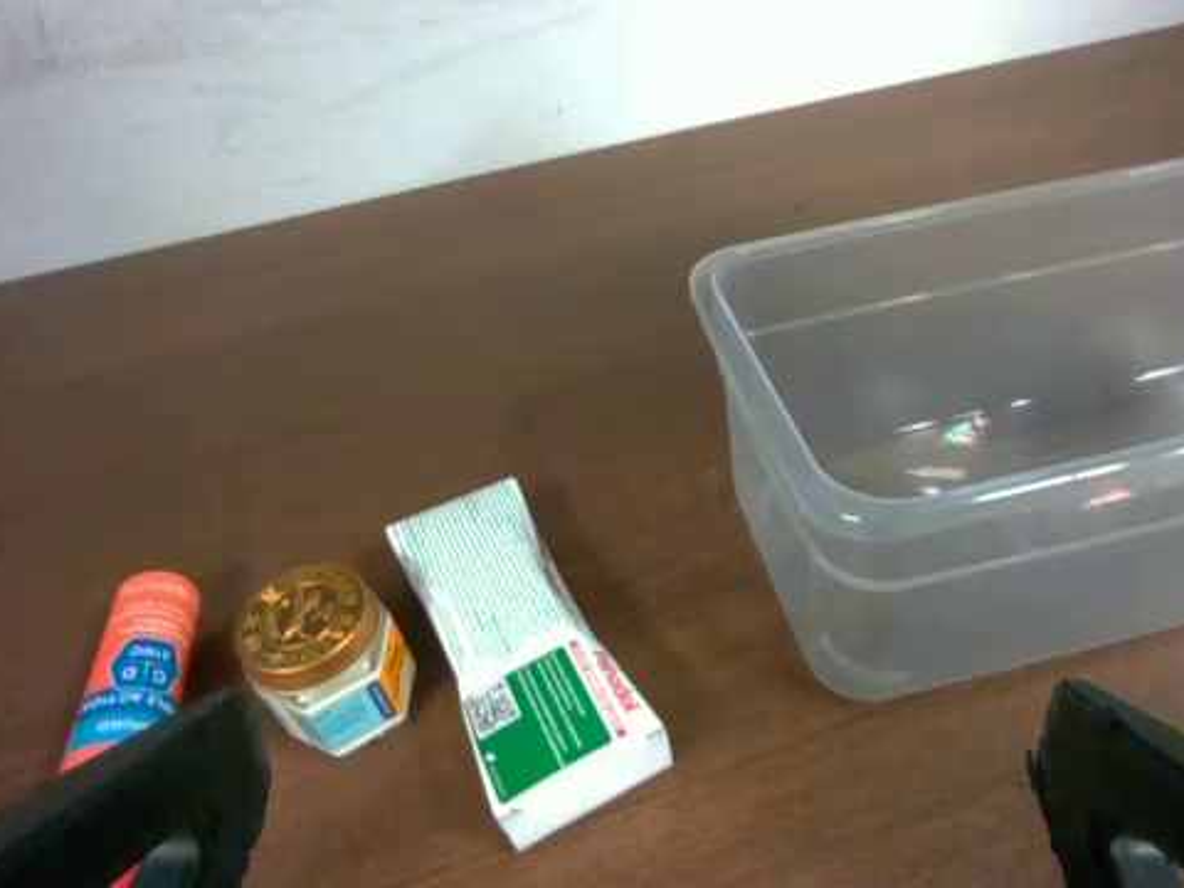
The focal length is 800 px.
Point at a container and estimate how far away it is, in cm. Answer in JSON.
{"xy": [1086, 408], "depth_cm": 34.5}
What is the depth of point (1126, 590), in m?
0.23
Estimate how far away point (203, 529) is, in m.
0.34
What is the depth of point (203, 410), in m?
0.40
